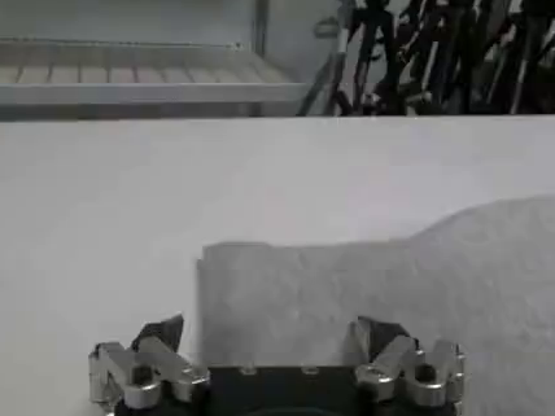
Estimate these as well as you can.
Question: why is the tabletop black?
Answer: It isn't, the tabletop is white.

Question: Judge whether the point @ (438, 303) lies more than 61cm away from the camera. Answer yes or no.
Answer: No

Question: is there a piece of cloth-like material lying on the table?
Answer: Yes, on the right side.

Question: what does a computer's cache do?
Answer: It keeps frequently used data in fast storage so it can be accessed more quickly.

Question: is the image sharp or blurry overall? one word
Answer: Blurry

